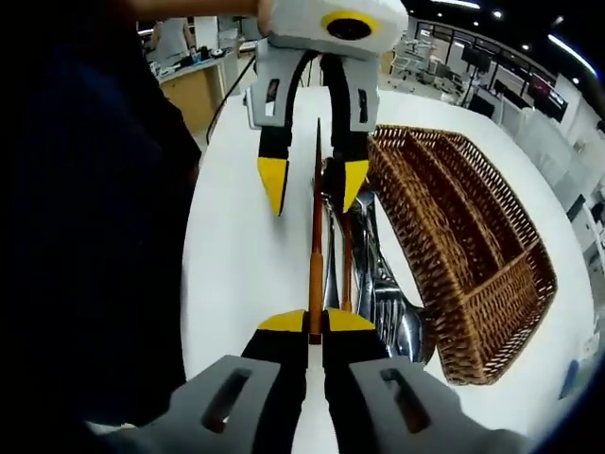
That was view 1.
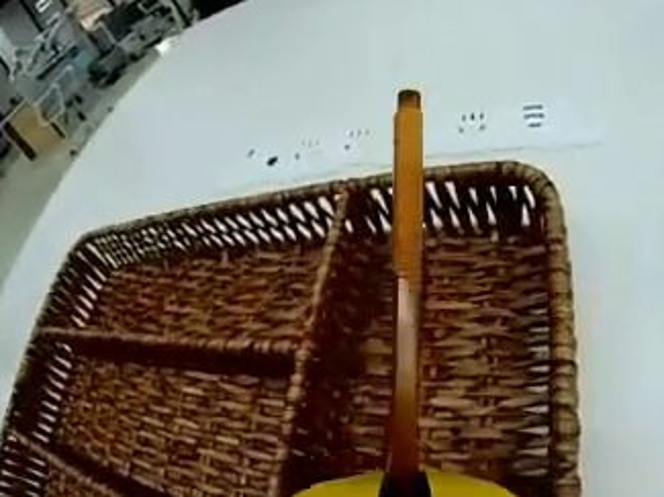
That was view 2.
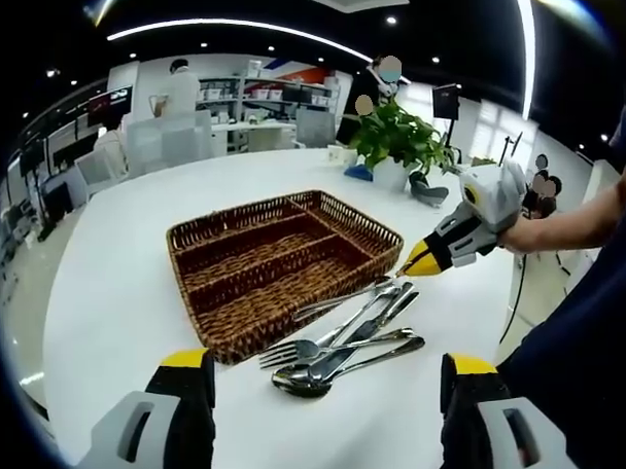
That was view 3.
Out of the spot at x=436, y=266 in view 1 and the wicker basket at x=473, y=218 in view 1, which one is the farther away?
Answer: The wicker basket at x=473, y=218 in view 1 sits farther back.
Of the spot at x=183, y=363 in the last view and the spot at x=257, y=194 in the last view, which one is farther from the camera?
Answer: The spot at x=257, y=194 in the last view, I'd say.
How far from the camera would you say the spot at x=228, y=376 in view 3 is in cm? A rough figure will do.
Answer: 18 cm.
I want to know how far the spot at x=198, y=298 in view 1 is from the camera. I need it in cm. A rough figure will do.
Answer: Roughly 17 cm from the viewpoint.
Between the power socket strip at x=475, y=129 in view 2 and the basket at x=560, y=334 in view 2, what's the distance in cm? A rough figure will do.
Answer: Roughly 18 cm in a straight line.
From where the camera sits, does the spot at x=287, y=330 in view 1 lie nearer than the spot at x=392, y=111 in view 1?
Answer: yes
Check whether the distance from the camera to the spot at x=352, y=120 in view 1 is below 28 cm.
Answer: yes
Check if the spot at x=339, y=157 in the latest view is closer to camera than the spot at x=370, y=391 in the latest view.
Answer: no
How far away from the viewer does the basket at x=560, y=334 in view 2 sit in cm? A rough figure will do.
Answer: Maybe 12 cm.
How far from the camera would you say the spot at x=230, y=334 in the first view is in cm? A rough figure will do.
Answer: The camera is 15 cm from the spot at x=230, y=334 in the first view.
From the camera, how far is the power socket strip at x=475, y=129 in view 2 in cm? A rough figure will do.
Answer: 27 cm.
